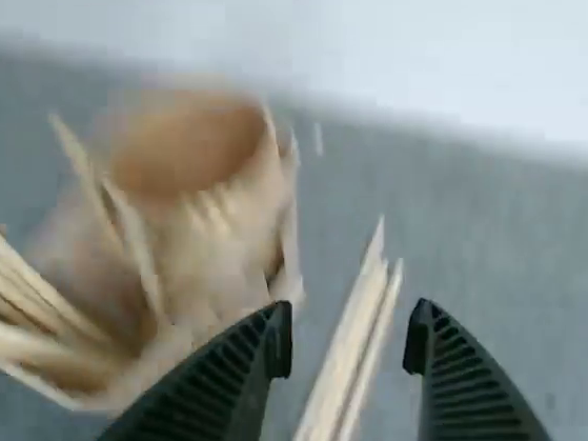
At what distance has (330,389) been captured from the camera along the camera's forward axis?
0.995 feet

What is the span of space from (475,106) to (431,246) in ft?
0.46

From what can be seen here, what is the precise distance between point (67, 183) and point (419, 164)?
30.2 centimetres

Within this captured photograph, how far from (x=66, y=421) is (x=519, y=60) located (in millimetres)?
409

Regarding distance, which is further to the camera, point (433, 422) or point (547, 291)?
point (547, 291)

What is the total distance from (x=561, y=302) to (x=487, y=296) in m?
0.05

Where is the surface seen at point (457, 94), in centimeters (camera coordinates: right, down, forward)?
(14.3, -11.1, 41.0)

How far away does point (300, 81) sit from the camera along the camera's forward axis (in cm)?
46.0

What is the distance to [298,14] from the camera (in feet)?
1.32

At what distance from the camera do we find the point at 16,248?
37.9cm

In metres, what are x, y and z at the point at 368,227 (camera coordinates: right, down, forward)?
(0.060, 0.006, 0.377)

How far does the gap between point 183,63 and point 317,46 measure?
15.2 cm

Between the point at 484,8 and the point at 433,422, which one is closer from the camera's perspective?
the point at 433,422

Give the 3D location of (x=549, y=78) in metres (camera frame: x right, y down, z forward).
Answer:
(0.203, -0.113, 0.368)

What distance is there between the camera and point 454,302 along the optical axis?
0.34m

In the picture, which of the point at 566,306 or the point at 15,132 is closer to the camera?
the point at 566,306

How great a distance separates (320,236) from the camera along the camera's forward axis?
37.4 centimetres

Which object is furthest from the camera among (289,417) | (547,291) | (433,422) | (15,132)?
(15,132)

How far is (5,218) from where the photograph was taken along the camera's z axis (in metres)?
0.40

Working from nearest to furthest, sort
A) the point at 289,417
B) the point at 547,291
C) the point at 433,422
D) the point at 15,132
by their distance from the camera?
1. the point at 433,422
2. the point at 289,417
3. the point at 547,291
4. the point at 15,132

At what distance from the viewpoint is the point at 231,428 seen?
0.276ft

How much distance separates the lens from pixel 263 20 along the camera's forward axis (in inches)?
16.56

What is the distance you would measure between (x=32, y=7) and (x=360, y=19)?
34.9 cm
